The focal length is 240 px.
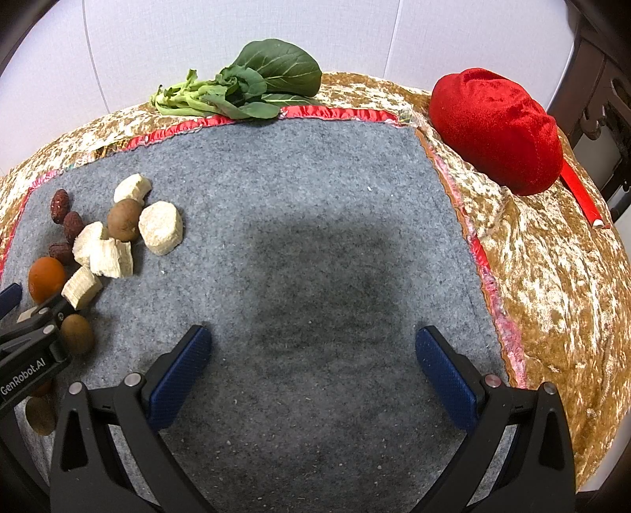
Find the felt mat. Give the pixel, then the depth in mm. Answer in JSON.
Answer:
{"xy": [316, 237], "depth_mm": 122}

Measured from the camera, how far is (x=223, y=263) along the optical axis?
0.115 metres

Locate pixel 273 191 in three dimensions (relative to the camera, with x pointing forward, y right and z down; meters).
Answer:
(0.131, -0.022, -0.039)

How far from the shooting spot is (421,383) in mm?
93

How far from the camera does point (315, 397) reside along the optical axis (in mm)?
89

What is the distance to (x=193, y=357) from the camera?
0.084 metres

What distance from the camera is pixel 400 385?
0.093 m

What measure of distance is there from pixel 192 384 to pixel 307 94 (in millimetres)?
219

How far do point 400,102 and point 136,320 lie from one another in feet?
1.023

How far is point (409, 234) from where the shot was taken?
12.4 cm

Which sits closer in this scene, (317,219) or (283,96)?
(317,219)

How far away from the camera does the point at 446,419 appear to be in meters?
0.084

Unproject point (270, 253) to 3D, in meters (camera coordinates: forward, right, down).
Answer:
(0.118, -0.021, -0.004)

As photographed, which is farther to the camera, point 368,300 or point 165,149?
point 165,149

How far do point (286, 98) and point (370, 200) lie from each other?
12.7 cm

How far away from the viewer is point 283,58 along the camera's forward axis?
0.138 metres

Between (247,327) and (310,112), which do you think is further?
(310,112)

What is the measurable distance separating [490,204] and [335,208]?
0.127 m
